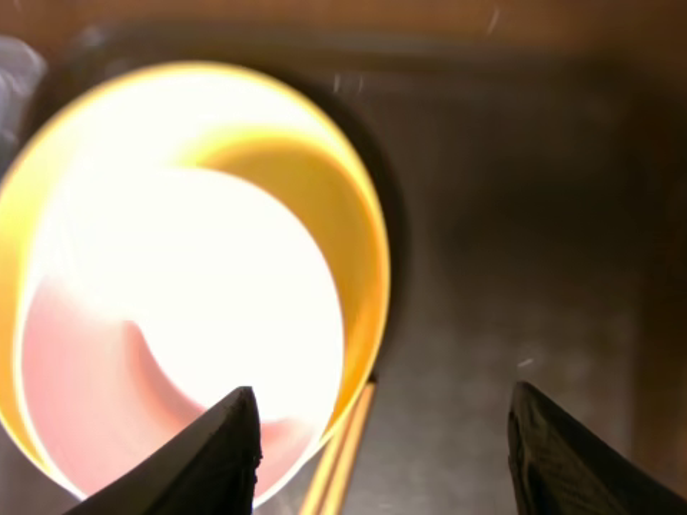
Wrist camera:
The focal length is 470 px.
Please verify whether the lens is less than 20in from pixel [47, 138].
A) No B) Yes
B)
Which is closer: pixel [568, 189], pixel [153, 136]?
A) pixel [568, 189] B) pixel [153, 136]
A)
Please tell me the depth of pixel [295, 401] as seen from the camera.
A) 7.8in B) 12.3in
A)
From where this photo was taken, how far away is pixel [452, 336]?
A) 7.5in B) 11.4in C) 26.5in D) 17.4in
A)
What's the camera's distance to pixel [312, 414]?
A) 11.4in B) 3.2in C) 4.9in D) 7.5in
D)
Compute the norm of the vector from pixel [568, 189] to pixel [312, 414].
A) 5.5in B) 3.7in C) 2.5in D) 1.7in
A)
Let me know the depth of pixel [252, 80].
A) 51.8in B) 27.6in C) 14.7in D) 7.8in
D)
